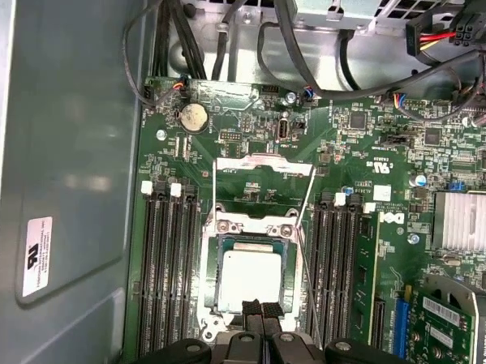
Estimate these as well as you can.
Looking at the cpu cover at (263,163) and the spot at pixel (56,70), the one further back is the cpu cover at (263,163).
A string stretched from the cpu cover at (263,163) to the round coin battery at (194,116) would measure 61 mm.
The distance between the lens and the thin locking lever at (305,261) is 233 mm.
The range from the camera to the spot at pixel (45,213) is 132 mm.
